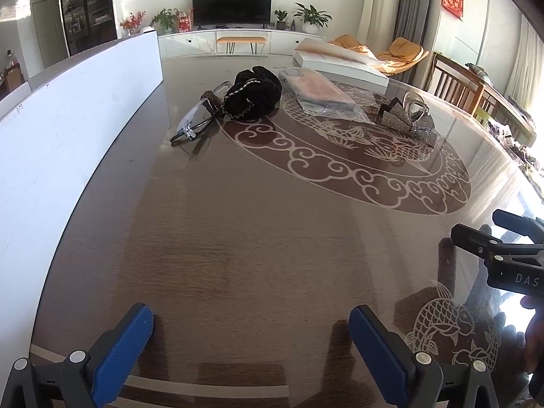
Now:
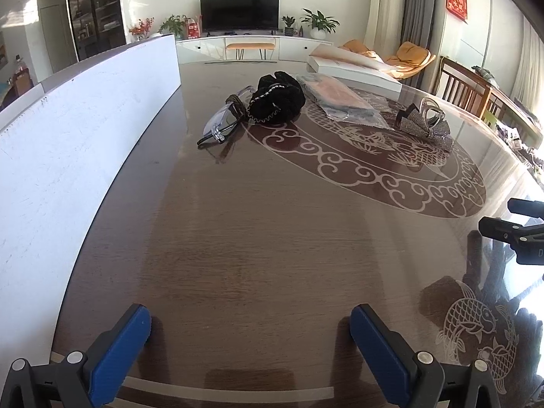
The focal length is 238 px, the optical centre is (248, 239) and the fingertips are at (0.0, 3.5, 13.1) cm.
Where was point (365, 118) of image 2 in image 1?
[344, 113]
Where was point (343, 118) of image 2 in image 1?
[320, 113]
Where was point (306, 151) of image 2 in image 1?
[278, 146]
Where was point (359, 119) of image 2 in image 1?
[337, 113]
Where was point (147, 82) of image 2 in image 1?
[127, 80]
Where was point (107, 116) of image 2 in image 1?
[86, 115]
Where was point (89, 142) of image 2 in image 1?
[67, 142]
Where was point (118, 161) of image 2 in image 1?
[95, 159]
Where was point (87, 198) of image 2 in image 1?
[63, 197]
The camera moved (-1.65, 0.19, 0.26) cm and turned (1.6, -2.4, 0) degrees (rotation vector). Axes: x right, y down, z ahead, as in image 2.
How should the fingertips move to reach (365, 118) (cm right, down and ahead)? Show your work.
Same point in image 1: (344, 113)
Lens distortion: too large to triangulate
Depth by eye ≈ 24.0 cm
Right of the camera ≈ 14.5 cm
Down from the camera ≈ -14.9 cm
Offset = (right, down, depth) − fingertips = (14.5, -14.9, 24.0) − (0.0, 3.5, 13.1) = (14.5, -18.4, 10.9) cm
Would the fingertips close on that exact spot? no
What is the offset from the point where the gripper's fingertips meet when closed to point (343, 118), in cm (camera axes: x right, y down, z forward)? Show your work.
Same point in image 1: (320, 113)
Lens distortion: too large to triangulate
Depth by eye ≈ 23.7 cm
Right of the camera ≈ 11.2 cm
Down from the camera ≈ -14.1 cm
Offset = (right, down, depth) − fingertips = (11.2, -14.1, 23.7) − (0.0, 3.5, 13.1) = (11.2, -17.6, 10.6) cm
Would the fingertips close on that exact spot? no
